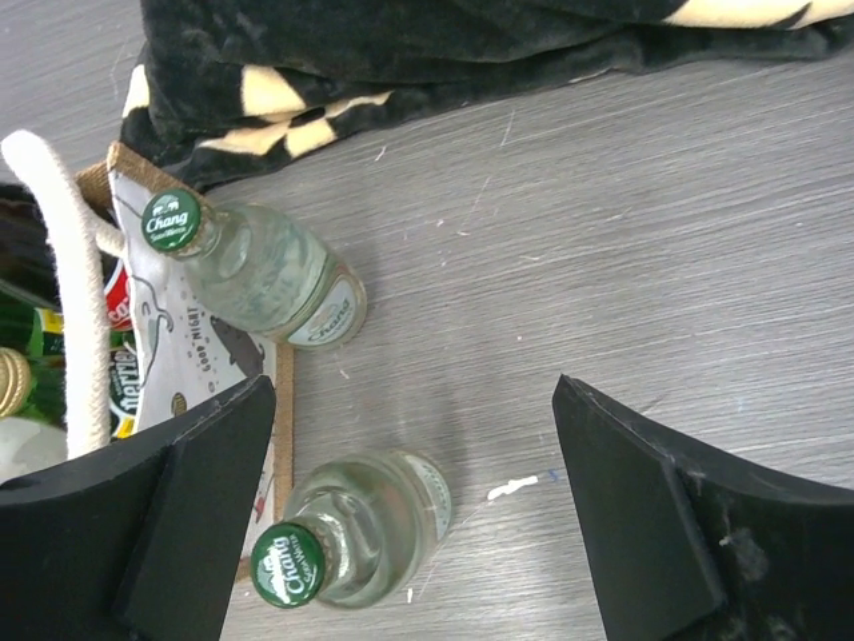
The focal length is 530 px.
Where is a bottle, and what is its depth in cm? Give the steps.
Position in the image: (368, 514)
Edge pixels: (296, 488), (408, 581)
Size in pixels = √((408 - 296)² + (581 - 488)²) = 146 px
Real size ≈ 6.1 cm
Depth = focal length × real size / size in pixels = 530 × 6.1 / 146 = 22.1 cm
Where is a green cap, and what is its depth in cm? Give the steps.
Position in the image: (286, 561)
Edge pixels: (270, 601), (305, 529)
Size in pixels = √((305 - 270)² + (601 - 529)²) = 80 px
Real size ≈ 2.5 cm
Depth = focal length × real size / size in pixels = 530 × 2.5 / 80 = 16.6 cm
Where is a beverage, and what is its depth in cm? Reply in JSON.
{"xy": [28, 279], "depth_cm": 21.6}
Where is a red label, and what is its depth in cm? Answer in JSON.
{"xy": [116, 293], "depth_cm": 24.2}
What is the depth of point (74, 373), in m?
0.145
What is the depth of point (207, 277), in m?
0.233
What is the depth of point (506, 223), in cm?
35.1
